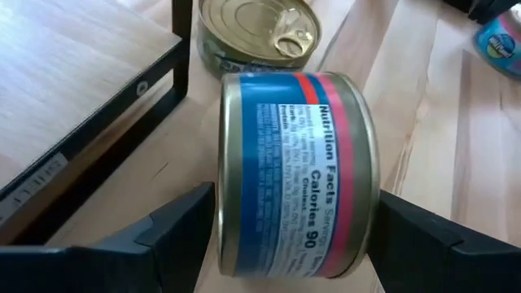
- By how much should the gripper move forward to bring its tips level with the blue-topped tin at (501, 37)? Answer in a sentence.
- The approach depth from the fingertips to the blue-topped tin at (501, 37) is about 20.9 cm.
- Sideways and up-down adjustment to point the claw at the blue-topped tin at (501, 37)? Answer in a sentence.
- In its own frame, the gripper should go toward the blue-topped tin at (501, 37) by 24.6 cm right and 7.2 cm up.
